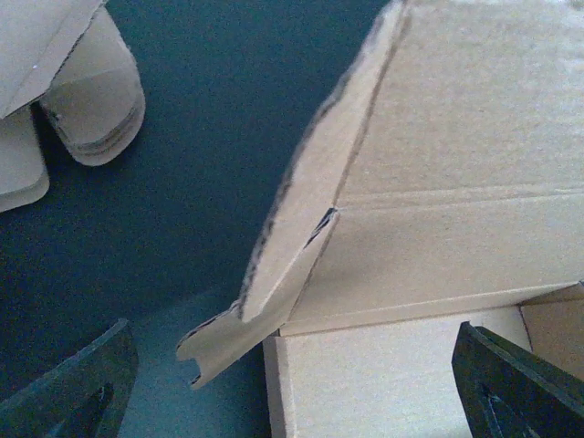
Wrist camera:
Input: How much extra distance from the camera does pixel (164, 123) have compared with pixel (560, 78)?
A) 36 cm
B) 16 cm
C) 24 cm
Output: B
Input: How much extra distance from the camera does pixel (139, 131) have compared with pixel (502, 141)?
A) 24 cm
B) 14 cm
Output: B
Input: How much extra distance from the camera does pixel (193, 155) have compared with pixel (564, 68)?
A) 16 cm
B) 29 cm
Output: A
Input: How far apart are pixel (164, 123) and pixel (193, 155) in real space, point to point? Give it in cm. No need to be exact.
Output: 3 cm
